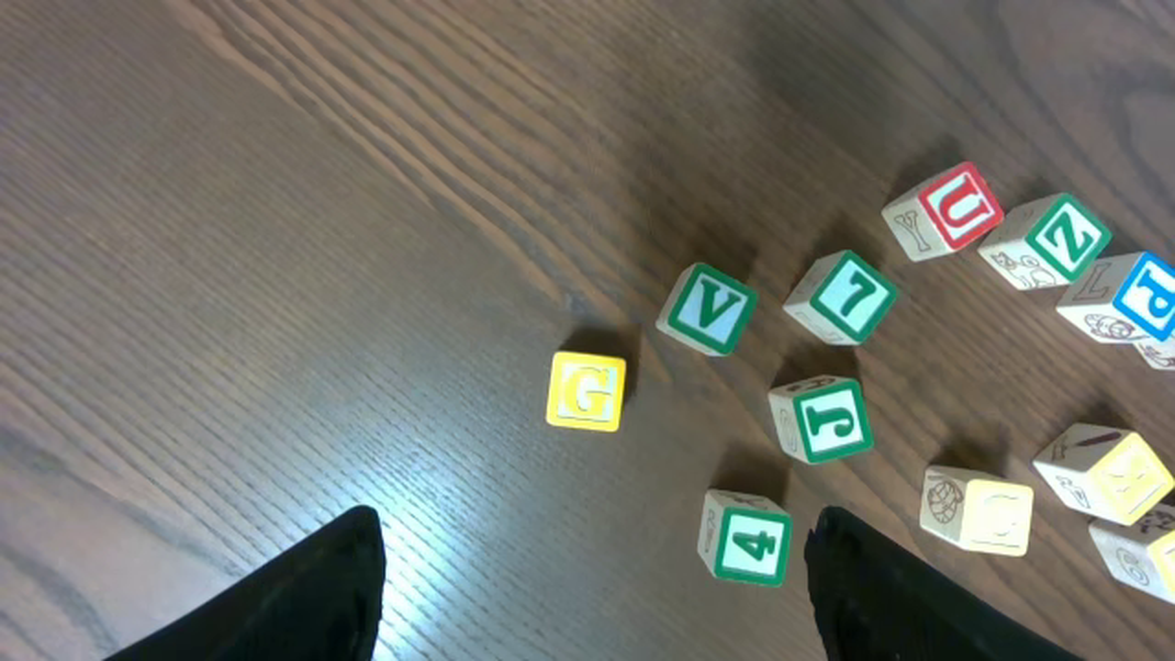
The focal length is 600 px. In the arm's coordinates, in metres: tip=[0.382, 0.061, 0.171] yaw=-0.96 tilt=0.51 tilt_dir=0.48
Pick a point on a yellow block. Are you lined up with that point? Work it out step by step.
Yellow block: pixel (584, 397)
Spot straight below the gripper: (561, 432)
Error right in the picture: about 0.009 m
Error up in the picture: about 0.014 m
Picture right, in the arm's axes = (cos(yaw), sin(yaw)) = (cos(-0.96), sin(-0.96)) = (0.574, -0.819)
Picture up, in the arm's axes = (-sin(yaw), cos(yaw)) = (0.819, 0.574)
Move = error right * picture right + error up * picture up = 0.009 * (0.574, -0.819) + 0.014 * (0.819, 0.574) = (0.017, 0.001) m
New position = tip + move = (0.382, 0.061) + (0.017, 0.001) = (0.399, 0.062) m
Distance to move = sqrt(0.017^2 + 0.001^2) = 0.017 m
Lined up (within 0.02 m)? 0.017 < 0.02, so yes
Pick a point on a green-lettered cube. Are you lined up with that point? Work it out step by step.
Green-lettered cube: pixel (744, 535)
Spot straight below the gripper: (561, 432)
Error right in the picture: about 0.077 m
Error up in the picture: about -0.042 m
Picture right, in the arm's axes = (cos(yaw), sin(yaw)) = (cos(-0.96), sin(-0.96)) = (0.574, -0.819)
Picture up, in the arm's axes = (-sin(yaw), cos(yaw)) = (0.819, 0.574)
Move = error right * picture right + error up * picture up = 0.077 * (0.574, -0.819) + (-0.042) * (0.819, 0.574) = (0.010, -0.087) m
New position = tip + move = (0.382, 0.061) + (0.010, -0.087) = (0.392, -0.026) m
Distance to move = sqrt(0.010^2 + (-0.087)^2) = 0.088 m
Lined up (within 0.02 m)? 0.088 >= 0.02, so no
